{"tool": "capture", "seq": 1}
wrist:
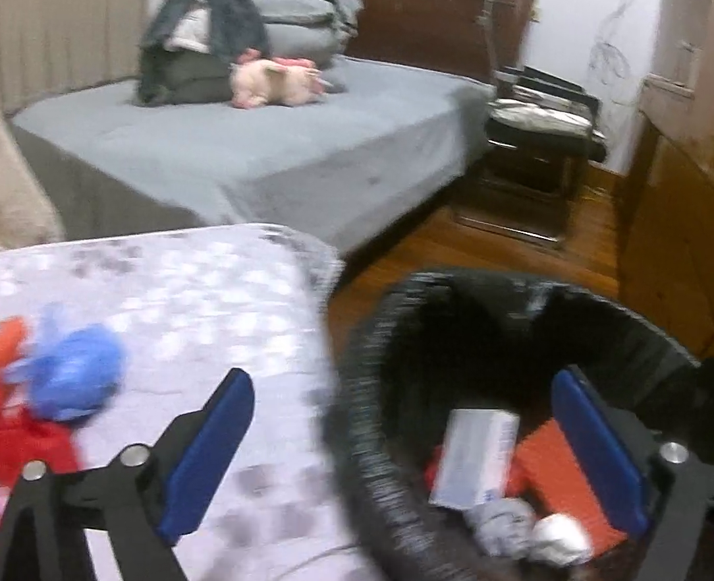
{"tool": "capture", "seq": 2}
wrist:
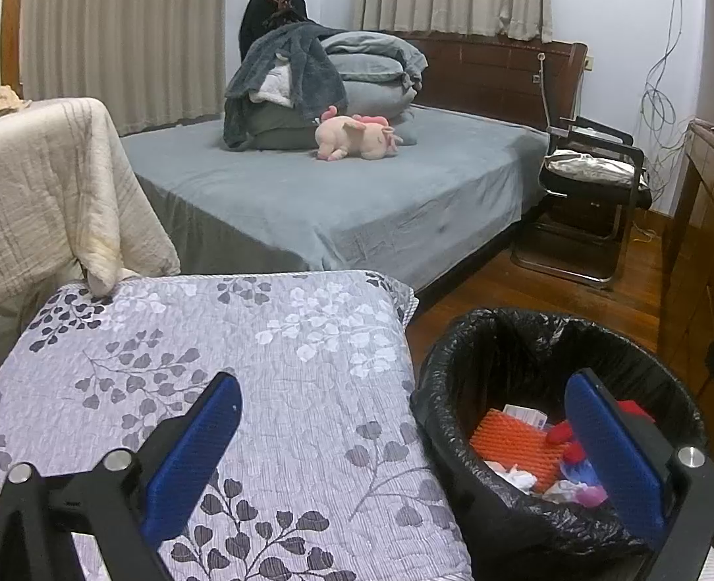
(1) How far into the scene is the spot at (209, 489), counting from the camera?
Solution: about 0.32 m
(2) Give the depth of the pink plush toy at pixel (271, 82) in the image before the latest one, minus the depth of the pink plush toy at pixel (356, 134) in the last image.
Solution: -0.24 m
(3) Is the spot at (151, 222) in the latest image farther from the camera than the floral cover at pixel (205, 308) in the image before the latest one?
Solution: yep
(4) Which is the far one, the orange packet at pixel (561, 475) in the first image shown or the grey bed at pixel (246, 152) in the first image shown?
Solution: the grey bed
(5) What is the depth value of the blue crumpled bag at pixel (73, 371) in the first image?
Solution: about 0.22 m
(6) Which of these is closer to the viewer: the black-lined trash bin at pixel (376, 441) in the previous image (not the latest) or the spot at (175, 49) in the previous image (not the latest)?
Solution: the black-lined trash bin at pixel (376, 441) in the previous image (not the latest)
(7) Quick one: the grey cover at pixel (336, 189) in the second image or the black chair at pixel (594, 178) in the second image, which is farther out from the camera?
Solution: the black chair
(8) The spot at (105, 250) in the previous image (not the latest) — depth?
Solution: about 0.39 m
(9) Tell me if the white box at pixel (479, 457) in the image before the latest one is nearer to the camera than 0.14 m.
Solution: nope
